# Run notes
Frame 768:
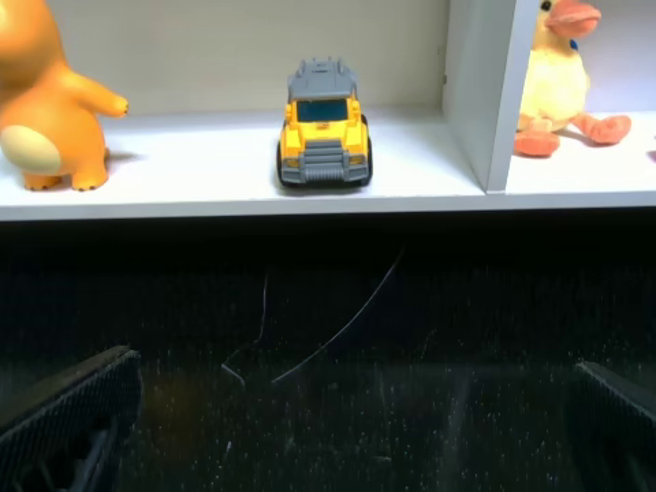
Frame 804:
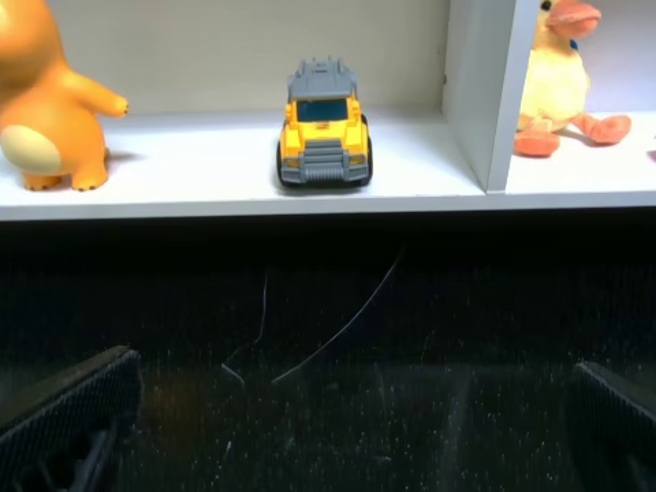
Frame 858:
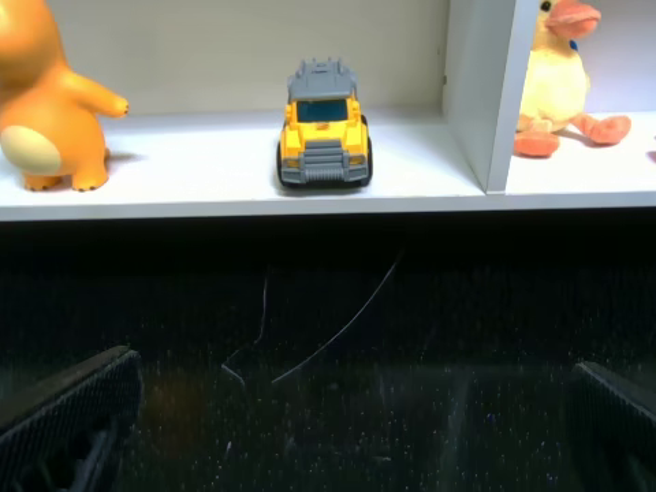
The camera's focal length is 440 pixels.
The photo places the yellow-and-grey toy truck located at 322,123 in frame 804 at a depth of 10.9 inches.
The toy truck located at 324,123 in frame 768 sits 10.9 inches from the camera.
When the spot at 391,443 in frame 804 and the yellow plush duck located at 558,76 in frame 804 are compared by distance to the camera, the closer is the spot at 391,443 in frame 804.
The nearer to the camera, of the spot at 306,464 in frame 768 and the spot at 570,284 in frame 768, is the spot at 306,464 in frame 768.
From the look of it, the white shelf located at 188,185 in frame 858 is 12.7 inches from the camera.
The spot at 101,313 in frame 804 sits 13.8 inches from the camera.
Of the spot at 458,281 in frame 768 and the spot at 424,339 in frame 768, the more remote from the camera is the spot at 458,281 in frame 768.
